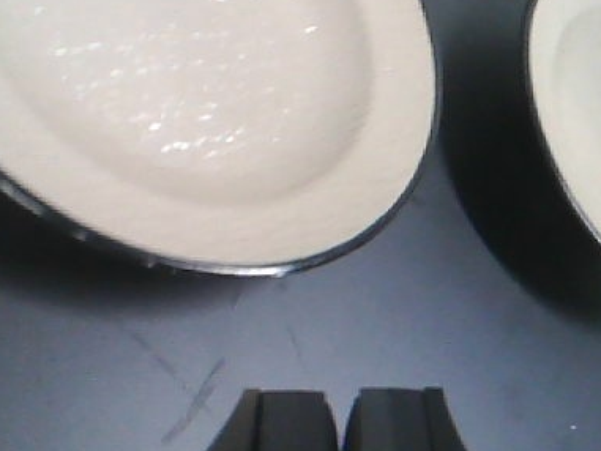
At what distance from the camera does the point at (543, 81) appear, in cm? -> ~40.2 cm
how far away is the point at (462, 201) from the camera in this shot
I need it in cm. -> ~41.2 cm
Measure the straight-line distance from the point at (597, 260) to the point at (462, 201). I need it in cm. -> ~9.9 cm
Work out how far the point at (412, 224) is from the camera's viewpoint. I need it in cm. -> ~39.1 cm
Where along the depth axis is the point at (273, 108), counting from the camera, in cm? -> ~32.1 cm
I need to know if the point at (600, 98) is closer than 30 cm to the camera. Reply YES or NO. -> NO
